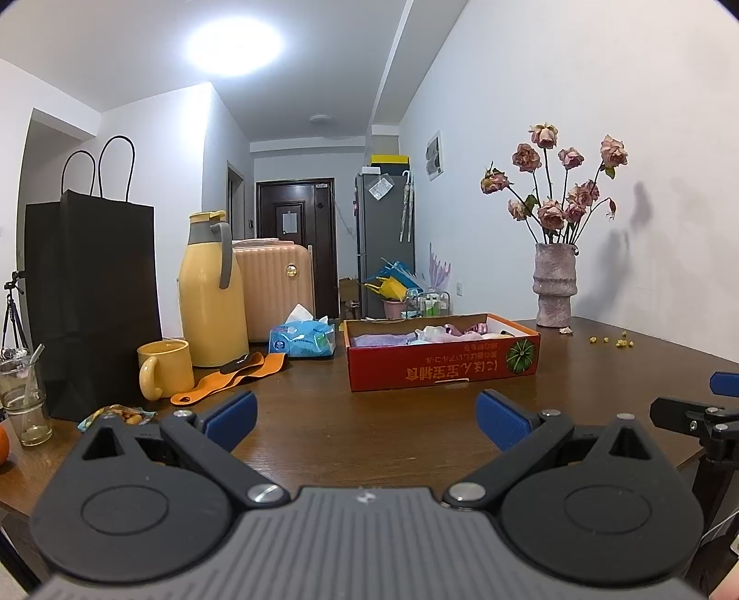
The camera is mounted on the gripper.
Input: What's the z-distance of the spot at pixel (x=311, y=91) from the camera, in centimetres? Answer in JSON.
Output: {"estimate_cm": 312.1}
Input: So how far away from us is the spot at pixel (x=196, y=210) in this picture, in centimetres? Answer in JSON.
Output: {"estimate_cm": 269.8}
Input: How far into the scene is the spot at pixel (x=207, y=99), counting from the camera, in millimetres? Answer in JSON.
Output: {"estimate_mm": 2559}
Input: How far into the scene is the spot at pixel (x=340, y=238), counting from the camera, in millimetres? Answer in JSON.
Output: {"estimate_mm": 5056}
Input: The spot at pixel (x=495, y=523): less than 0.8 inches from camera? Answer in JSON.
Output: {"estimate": false}
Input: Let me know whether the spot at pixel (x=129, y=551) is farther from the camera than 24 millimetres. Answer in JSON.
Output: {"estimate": true}
